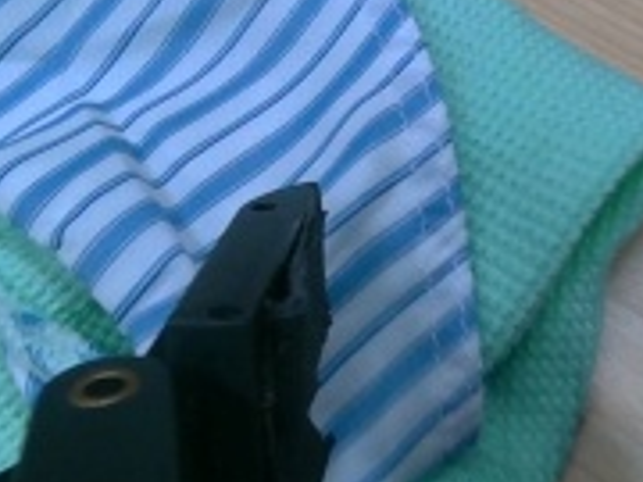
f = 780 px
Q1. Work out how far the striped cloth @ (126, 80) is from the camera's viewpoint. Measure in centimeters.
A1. Approximately 12.8 centimeters

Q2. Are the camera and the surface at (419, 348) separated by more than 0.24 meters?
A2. No

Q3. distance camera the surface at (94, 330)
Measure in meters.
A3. Approximately 0.111 meters

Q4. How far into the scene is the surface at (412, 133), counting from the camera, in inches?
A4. Approximately 4.1 inches

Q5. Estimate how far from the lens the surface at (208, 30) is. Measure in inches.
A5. Approximately 5.0 inches

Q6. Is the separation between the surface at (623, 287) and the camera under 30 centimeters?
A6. Yes

